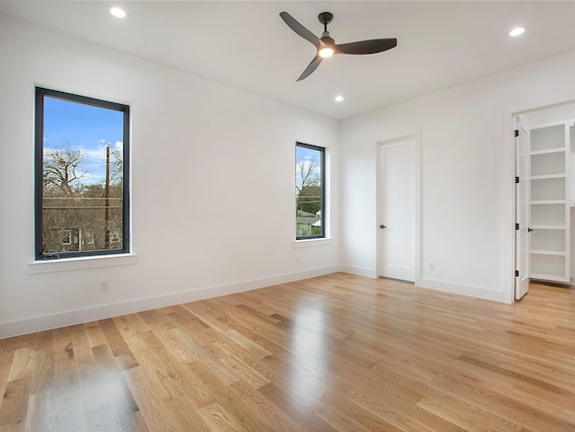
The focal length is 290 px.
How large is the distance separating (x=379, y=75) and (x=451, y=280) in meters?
3.00

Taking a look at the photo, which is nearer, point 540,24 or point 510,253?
point 540,24

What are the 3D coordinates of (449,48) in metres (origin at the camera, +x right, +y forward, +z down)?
(1.74, 3.08, -1.80)

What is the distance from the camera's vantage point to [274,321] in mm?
3089

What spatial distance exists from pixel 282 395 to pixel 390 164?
13.7 ft

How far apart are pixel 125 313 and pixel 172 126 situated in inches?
88.0

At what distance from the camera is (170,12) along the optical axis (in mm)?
2665

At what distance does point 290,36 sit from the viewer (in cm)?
296

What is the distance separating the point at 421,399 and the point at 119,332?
264 centimetres

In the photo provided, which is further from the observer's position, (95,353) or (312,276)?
(312,276)

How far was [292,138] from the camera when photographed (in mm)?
4942

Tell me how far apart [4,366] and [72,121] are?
2.33 meters

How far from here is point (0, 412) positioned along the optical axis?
174 centimetres

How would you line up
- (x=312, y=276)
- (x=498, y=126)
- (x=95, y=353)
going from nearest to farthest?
1. (x=95, y=353)
2. (x=498, y=126)
3. (x=312, y=276)

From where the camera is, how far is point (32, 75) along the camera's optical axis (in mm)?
2880

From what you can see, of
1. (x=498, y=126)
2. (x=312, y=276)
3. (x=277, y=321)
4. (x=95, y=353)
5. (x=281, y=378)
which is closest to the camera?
(x=281, y=378)

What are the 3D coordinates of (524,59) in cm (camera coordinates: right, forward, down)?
(276, 329, -182)

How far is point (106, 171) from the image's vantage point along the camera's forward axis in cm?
340

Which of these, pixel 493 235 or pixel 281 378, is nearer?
pixel 281 378

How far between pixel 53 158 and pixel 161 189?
3.43ft

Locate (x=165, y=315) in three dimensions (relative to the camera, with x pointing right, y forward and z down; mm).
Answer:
(-1354, 3314, 1104)

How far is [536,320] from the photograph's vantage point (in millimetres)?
3001

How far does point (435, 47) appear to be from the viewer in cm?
307
